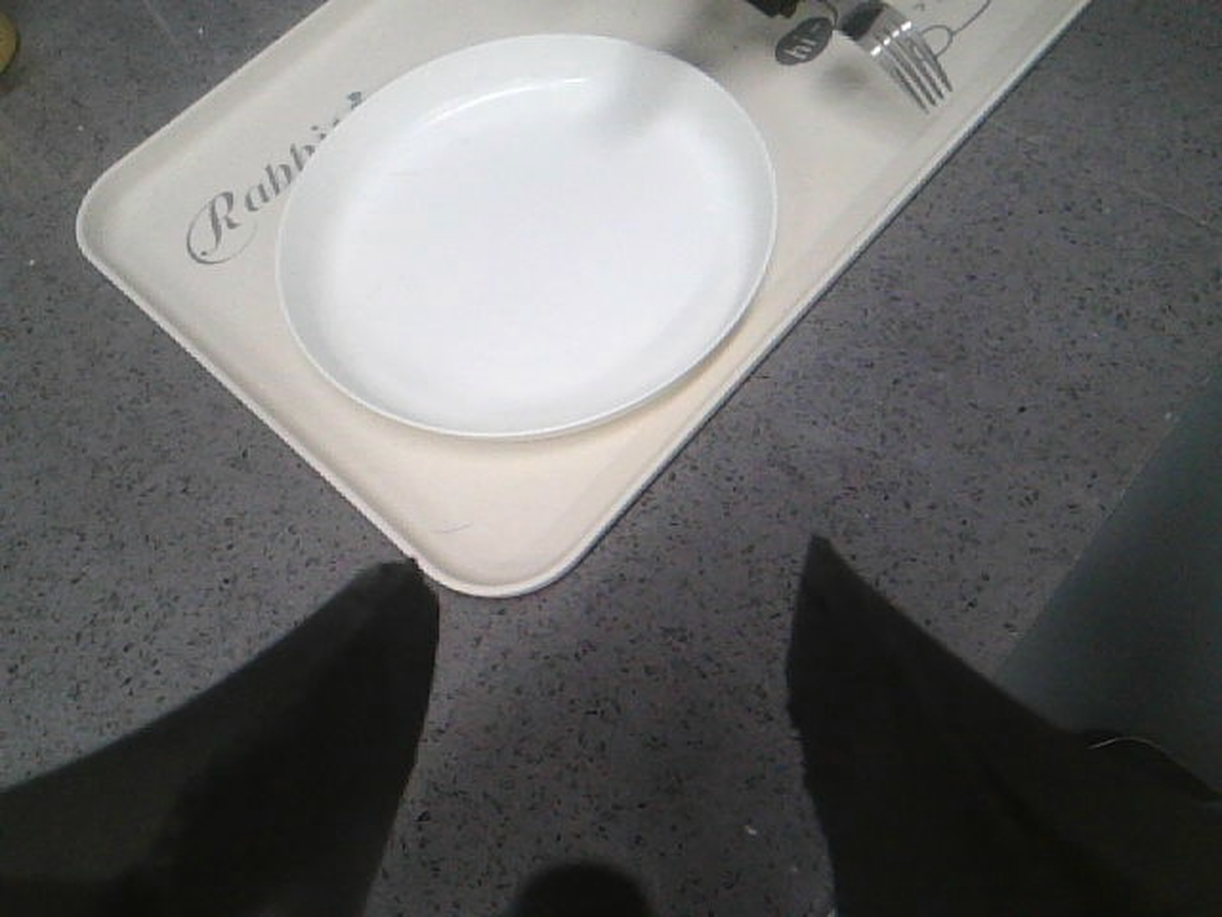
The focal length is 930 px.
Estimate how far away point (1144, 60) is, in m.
0.369
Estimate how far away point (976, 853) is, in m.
0.077
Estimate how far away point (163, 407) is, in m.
0.348
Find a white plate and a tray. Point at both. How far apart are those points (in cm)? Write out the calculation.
White plate: at (531, 230), depth ≈ 36.2 cm
Tray: at (176, 224), depth ≈ 38.9 cm
Difference across the image ≈ 14.9 cm
Depth difference = 38.9 - 36.2 = 2.7 cm
Total distance = √(difference across the image² + depth difference²) = √(14.9² + 2.7²) = 15.1 cm
